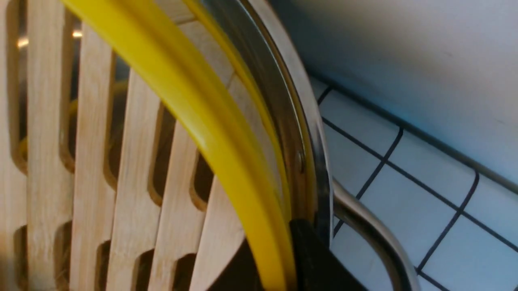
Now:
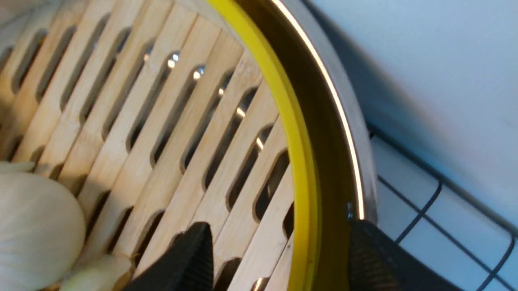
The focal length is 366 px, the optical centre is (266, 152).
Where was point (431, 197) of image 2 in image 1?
[392, 144]
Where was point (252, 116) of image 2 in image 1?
hidden
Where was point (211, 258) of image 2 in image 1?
on the gripper
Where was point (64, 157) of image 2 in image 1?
hidden
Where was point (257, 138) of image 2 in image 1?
hidden
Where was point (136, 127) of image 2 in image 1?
hidden
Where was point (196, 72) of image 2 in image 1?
hidden
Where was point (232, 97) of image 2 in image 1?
hidden
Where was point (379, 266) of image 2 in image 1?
on the gripper
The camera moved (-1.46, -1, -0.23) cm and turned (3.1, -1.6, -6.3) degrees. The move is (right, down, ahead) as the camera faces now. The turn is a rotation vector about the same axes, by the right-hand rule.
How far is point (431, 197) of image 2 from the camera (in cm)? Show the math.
Same point in image 1: (392, 144)
Lens distortion: small
With the camera's turn undone = (392, 144) rotated by (-3.1, 1.6, 6.3) degrees = (403, 178)
Parallax in x = 403 − 431 = -28 px
Pixels from centre = 403 − 266 = 137 px
Depth = (focal length × move right − pixels from centre × move ahead) ÷ parallax = (366 × (-1.46) − 137 × (-0.23)) ÷ (-28) = (-534.36 − (-31.51)) ÷ (-28) = -502.85 ÷ (-28) = 18.0 cm
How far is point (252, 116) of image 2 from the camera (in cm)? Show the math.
Same point in image 1: hidden, so can't triangulate
Estimated depth ≈ 18.3 cm
